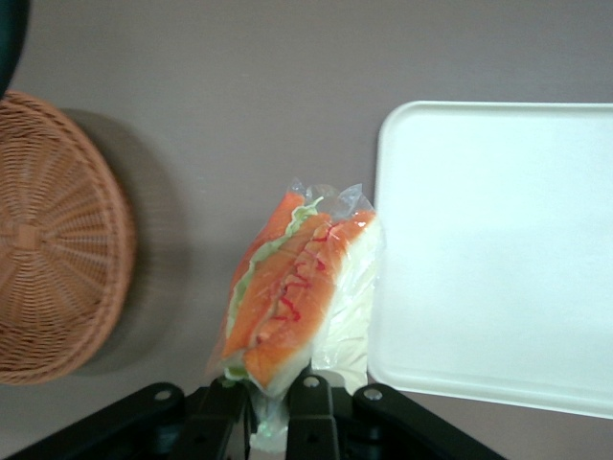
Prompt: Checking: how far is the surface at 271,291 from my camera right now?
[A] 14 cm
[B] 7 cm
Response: A

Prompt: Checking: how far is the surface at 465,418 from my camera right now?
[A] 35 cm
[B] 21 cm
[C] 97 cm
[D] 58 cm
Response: A

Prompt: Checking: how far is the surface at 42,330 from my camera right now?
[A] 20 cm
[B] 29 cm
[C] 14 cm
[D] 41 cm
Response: D

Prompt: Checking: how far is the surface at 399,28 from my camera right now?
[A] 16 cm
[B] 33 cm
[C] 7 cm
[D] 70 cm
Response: B

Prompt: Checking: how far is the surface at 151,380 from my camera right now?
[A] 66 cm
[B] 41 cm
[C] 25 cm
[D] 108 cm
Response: B

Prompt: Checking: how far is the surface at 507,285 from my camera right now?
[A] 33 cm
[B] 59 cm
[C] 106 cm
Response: A

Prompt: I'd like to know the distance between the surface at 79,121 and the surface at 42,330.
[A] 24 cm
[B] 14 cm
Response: A

